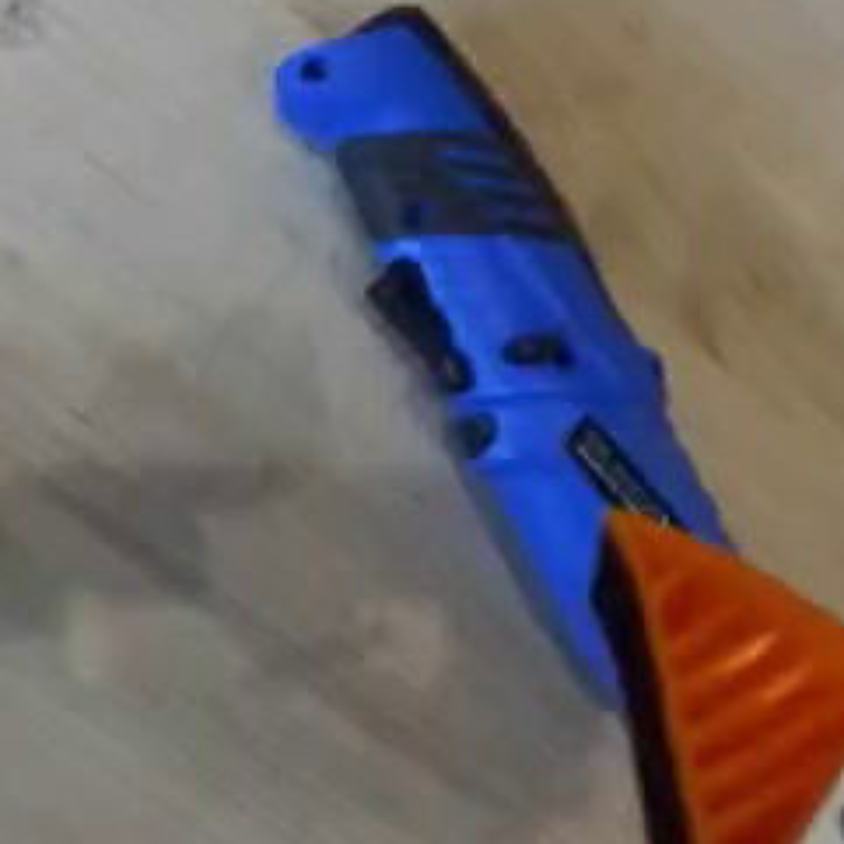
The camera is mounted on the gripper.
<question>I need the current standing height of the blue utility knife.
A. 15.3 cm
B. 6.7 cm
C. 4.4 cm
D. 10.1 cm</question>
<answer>C.</answer>
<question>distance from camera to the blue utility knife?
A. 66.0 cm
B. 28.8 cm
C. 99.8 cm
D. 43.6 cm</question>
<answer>B.</answer>
